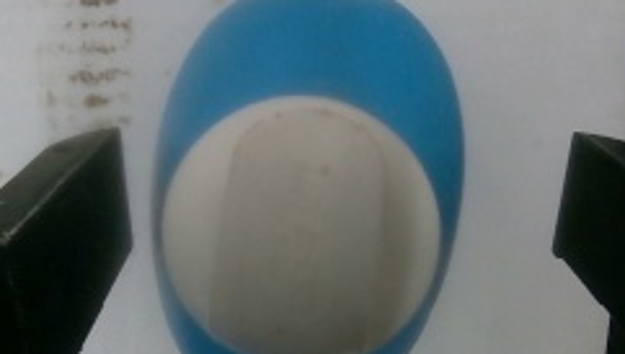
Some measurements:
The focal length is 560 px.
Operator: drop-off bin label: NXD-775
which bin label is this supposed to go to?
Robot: it should go to the bin labelled NXD-775.
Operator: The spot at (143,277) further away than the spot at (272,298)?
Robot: yes
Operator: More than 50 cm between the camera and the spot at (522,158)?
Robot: no
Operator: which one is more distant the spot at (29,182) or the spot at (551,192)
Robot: spot at (551,192)
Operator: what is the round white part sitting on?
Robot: the round white part is on a blue object.
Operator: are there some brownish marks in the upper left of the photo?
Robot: yes, there are
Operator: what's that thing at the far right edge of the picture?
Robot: a black gripper jaw
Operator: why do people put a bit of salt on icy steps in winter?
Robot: salt lowers the freezing point of water, so it helps the ice melt.
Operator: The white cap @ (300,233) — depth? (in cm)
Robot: 5.5
